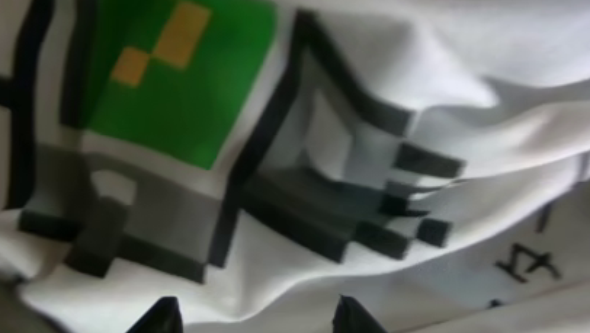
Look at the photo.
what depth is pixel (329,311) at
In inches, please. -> About 6 inches.
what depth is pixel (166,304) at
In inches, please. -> About 3 inches.
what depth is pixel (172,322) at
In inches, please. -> About 3 inches.
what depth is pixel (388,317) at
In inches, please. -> About 6 inches.
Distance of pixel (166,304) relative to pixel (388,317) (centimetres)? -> About 10 centimetres.
